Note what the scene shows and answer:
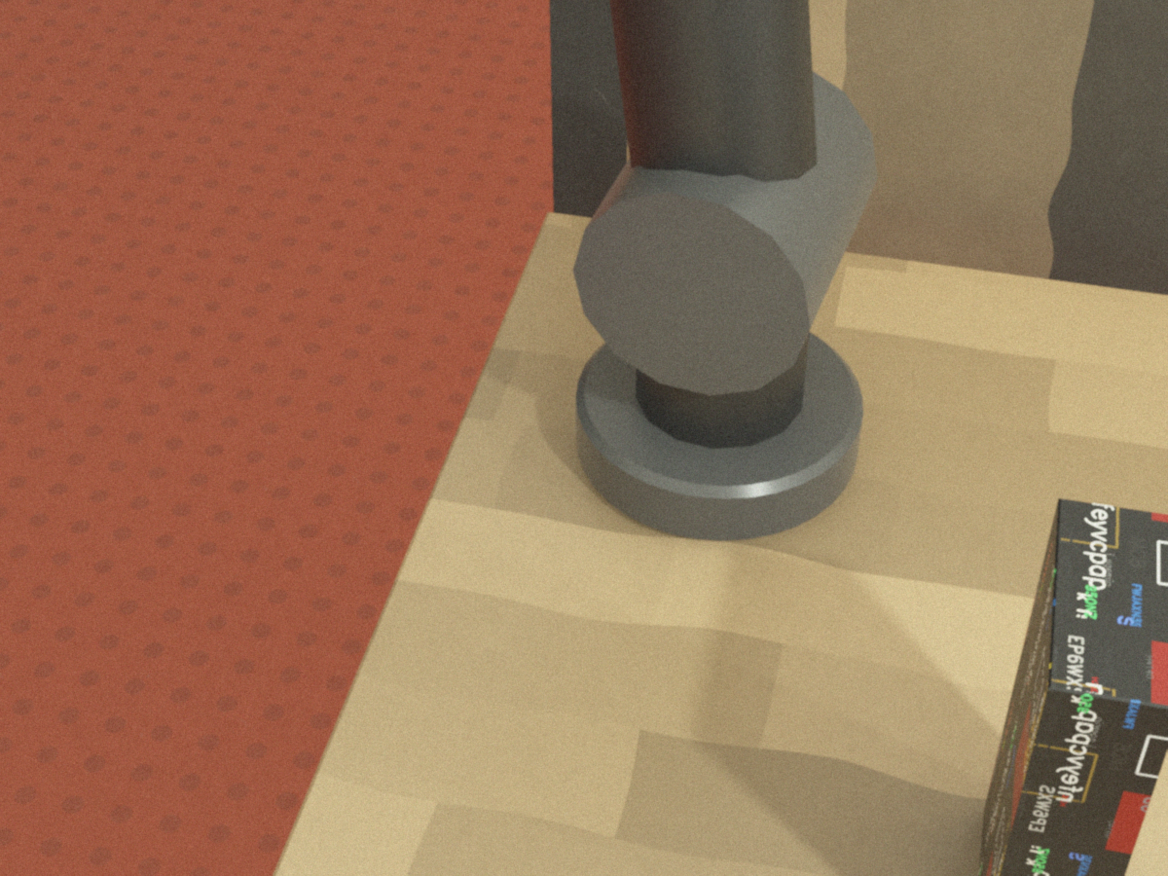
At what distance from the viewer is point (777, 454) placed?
0.847 meters

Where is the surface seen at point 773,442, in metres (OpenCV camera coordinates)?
(0.087, 0.002, 0.853)

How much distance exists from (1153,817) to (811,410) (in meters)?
0.240

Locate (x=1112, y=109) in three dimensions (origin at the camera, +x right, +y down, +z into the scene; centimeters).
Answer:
(27.9, -17.3, 98.2)

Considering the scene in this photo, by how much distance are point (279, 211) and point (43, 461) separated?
1.748 feet

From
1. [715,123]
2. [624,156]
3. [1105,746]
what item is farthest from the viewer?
[624,156]

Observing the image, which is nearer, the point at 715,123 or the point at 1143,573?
the point at 1143,573

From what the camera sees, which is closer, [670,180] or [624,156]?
[670,180]

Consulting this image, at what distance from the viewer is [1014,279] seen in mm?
997

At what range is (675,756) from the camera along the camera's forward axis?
0.766 meters

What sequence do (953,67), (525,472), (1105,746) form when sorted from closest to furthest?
(1105,746) < (525,472) < (953,67)

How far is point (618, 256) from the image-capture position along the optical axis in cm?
77.3

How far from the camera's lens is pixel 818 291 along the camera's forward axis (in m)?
0.766

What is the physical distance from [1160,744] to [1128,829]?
0.045 meters

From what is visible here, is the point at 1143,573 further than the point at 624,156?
No

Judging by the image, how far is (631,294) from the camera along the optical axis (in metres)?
0.784

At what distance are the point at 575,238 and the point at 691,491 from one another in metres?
0.239

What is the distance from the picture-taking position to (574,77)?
41.13 inches

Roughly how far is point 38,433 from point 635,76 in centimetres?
159.8

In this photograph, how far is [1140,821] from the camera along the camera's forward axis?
597mm

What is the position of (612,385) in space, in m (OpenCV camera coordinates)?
(0.014, -0.025, 0.882)

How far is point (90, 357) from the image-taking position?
7.505 ft

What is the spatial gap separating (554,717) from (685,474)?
5.11 inches
